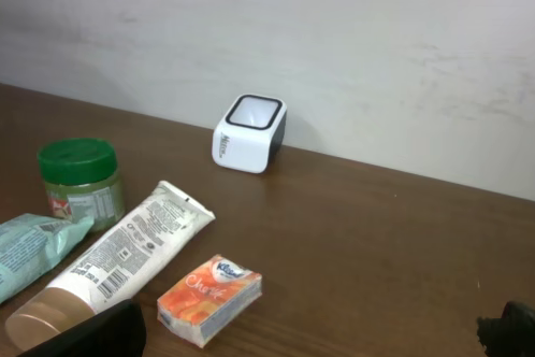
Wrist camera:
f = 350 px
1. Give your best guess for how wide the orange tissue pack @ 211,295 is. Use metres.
0.075 m.
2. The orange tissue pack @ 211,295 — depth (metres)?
0.285 m.
